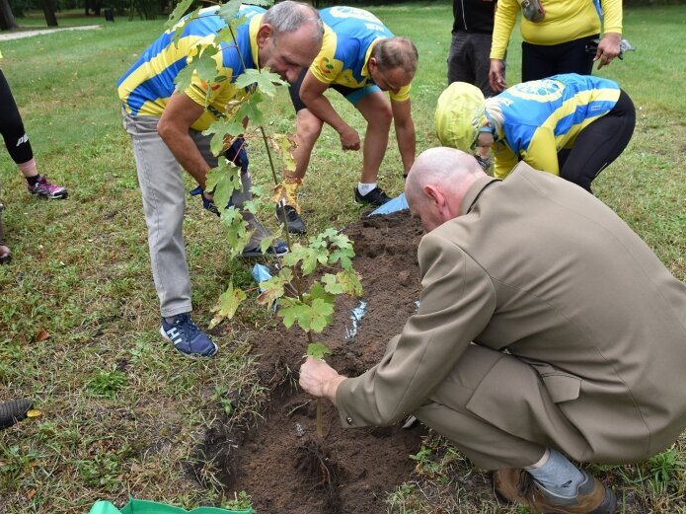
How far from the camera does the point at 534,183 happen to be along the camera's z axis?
1578 mm

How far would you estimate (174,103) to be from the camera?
7.28 ft

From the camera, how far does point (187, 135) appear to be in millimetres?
2316

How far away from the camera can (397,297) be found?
294 centimetres

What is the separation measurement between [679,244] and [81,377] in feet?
10.7

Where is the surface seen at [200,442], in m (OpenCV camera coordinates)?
(-0.53, 0.69, 2.11)

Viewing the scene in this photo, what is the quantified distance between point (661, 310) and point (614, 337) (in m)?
0.15

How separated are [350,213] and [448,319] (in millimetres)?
2507

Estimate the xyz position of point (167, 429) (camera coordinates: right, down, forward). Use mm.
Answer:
(-678, 666, 2175)

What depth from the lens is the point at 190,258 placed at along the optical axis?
3.39 m

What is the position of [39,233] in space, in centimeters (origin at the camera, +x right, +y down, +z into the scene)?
(-202, -16, 375)

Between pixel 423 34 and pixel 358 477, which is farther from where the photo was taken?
pixel 423 34

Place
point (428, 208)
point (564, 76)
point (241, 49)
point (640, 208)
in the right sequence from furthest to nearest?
point (640, 208)
point (564, 76)
point (241, 49)
point (428, 208)

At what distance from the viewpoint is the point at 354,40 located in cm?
332

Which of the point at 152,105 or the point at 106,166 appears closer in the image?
the point at 152,105

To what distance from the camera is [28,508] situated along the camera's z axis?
1888mm

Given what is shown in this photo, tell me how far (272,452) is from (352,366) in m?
0.49

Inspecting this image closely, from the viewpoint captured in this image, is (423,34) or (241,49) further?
(423,34)

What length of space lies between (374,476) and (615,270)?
1.13m

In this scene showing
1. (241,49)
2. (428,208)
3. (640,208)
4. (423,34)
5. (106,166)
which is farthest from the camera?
(423,34)

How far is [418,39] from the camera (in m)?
12.8

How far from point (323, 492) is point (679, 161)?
412cm

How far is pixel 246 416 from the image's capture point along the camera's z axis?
7.48 ft
